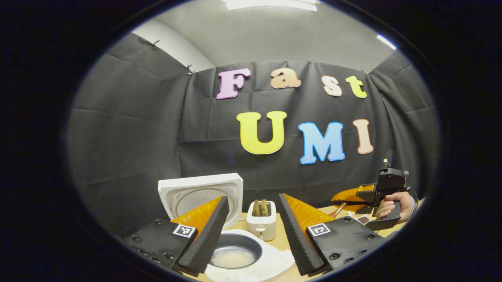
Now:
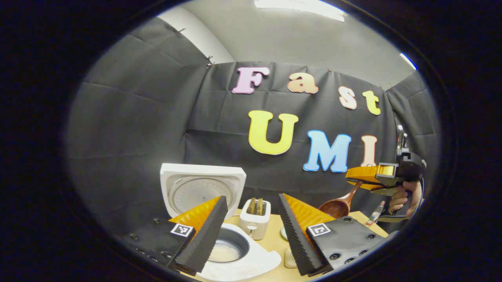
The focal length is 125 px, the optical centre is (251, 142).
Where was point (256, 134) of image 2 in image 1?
[247, 137]
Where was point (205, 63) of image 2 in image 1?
[185, 73]
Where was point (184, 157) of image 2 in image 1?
[181, 170]
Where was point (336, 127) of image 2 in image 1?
[325, 116]
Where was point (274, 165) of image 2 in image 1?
[271, 164]
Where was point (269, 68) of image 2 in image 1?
[249, 68]
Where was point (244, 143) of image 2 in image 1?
[238, 147]
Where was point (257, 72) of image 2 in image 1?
[238, 74]
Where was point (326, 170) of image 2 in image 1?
[324, 160]
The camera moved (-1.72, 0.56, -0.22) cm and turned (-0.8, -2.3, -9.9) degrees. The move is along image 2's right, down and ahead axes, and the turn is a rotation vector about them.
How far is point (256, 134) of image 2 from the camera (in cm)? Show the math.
In image 1: (247, 137)
Lens distortion: small
Corrected for the turn = (247, 137) rotated by (0.8, 2.3, 9.9) degrees = (253, 135)
Parallax in x = 253 - 256 = -3 px, too small to triangulate
Estimated depth ~ 88.6 cm
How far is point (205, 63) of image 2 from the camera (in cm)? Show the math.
In image 1: (185, 73)
Lens distortion: too large to triangulate
Estimated depth ~ 99.5 cm
